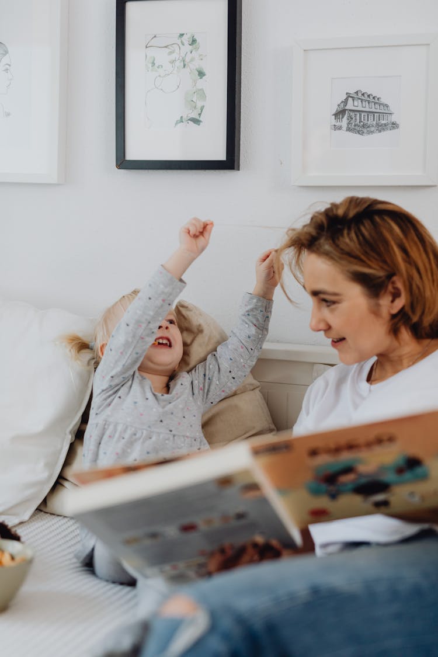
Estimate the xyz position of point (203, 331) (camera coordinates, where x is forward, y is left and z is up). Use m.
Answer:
(1.54, 0.03, -0.01)

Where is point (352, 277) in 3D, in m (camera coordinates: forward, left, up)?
(1.07, -0.19, 0.07)

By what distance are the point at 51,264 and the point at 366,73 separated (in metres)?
0.88

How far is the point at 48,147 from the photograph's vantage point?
1.78 m

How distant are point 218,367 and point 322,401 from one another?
33cm

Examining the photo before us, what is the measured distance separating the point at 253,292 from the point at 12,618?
2.45 feet

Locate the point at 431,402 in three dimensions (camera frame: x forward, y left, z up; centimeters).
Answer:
(99, -28, -10)

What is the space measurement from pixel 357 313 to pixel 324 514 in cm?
35

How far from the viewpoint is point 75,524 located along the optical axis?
4.83 ft

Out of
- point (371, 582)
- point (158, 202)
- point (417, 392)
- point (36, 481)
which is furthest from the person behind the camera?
point (158, 202)

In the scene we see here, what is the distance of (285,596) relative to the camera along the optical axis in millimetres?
685

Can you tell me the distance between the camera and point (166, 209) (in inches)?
68.5

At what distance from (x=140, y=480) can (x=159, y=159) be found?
1135 mm

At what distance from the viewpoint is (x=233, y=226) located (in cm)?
169

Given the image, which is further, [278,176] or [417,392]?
[278,176]

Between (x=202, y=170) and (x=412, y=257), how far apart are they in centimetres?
73

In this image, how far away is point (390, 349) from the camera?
44.3 inches

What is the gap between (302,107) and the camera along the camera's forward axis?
157 cm

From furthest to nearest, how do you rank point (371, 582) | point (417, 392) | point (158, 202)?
point (158, 202) > point (417, 392) > point (371, 582)

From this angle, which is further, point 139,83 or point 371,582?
point 139,83

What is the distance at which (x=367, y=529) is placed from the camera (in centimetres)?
99

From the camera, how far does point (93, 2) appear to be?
1.75 metres
